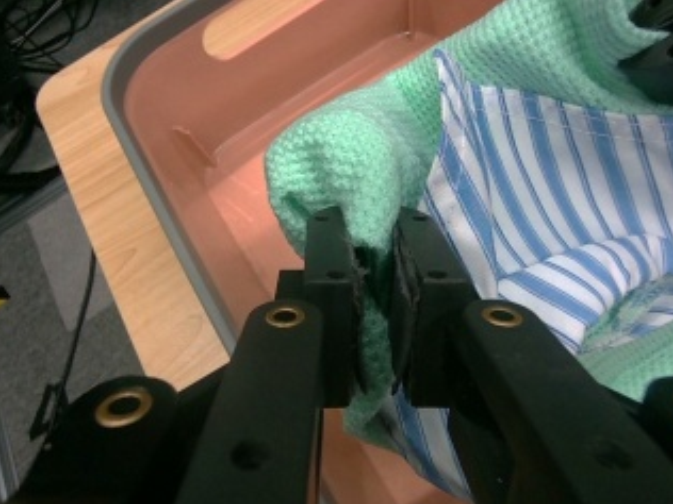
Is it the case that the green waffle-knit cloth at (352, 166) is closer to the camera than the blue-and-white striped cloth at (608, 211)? yes
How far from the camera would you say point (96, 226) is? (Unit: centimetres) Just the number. 29.0
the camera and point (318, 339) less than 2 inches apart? no
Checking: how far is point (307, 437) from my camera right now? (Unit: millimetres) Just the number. 52
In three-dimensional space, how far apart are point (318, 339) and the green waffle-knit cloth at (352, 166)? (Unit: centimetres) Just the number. 3.5
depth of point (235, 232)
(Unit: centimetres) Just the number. 26.6
